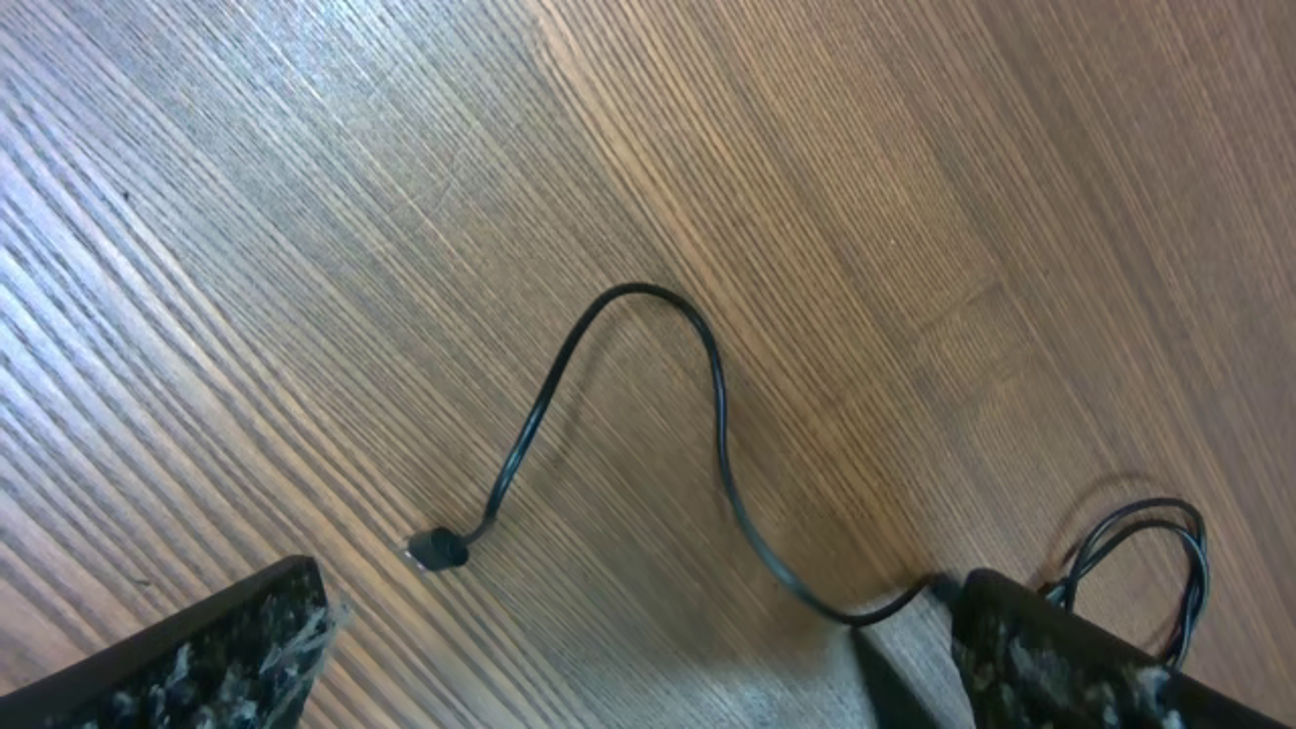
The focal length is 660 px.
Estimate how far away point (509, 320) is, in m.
0.216
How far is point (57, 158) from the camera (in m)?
0.182
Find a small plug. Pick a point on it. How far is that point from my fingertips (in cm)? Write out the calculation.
Where the fingertips would meet: at (643, 599), depth ~ 9.5 cm
Small plug: at (438, 547), depth ~ 22.3 cm
Ahead = object depth - fingertip depth = 22.3 - 9.5 = 12.8 cm
Right of the fingertips ~ -7.1 cm
Down from the fingertips ~ 2.8 cm
Straight-line distance = sqrt(ahead**2 + right**2 + down**2) = sqrt(12.8**2 + (-7.1)**2 + 2.8**2) = 14.9 cm
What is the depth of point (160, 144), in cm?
18.6
